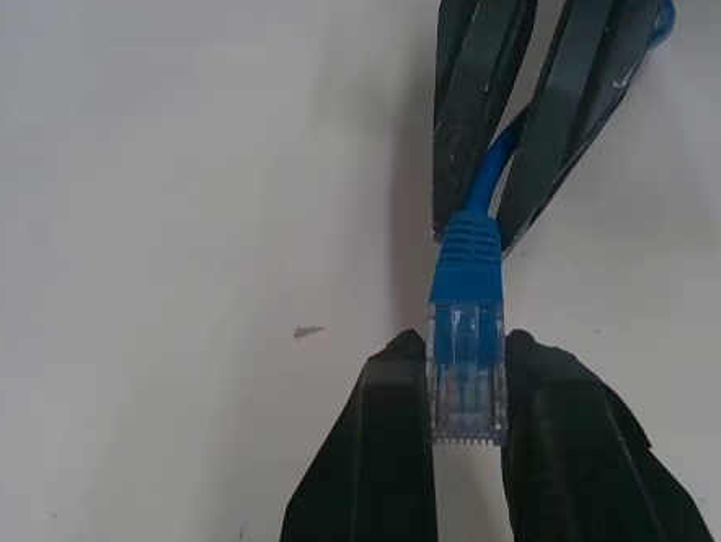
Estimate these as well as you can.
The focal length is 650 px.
Query: Can you tell how far the surface at (190, 425) is from the camera (cm)?
Result: about 14 cm
Query: Am I right that the surface at (713, 237) is closer to the camera than the surface at (589, 98), or not? Yes or no?
Result: no
Query: Which is closer: the surface at (457, 306), the surface at (265, 377)?
Result: the surface at (457, 306)
Query: Along the viewing direction, how far away is the surface at (46, 374) (cm)?
Result: about 15 cm
Query: I'd like to know the distance between the surface at (589, 98) and the surface at (243, 539). Answer in cm.
Result: about 10 cm
Query: Find the depth of the surface at (243, 539). Answer in cm.
Result: about 12 cm
